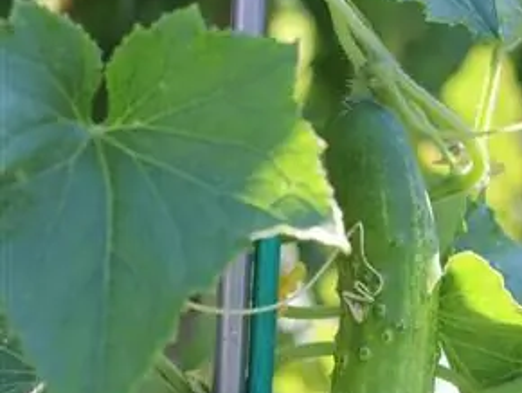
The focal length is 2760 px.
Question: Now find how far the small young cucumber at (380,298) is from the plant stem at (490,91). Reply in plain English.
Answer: The segment joining the plant stem at (490,91) and the small young cucumber at (380,298) has a length of 9.5 centimeters.

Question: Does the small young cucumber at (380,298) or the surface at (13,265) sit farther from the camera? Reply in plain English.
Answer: Of the small young cucumber at (380,298) and the surface at (13,265), the one with the larger depth is the small young cucumber at (380,298).

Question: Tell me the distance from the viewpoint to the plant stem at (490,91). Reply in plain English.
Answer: The plant stem at (490,91) lies at roughly 99.6 centimeters from the camera.

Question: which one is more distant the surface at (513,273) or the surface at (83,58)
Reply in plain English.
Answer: Comparing how far the surface at (513,273) and the surface at (83,58) are from the camera, the farther is the surface at (513,273).

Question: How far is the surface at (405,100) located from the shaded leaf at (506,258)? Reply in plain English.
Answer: The Euclidean distance from the surface at (405,100) to the shaded leaf at (506,258) measures 13.1 centimeters.

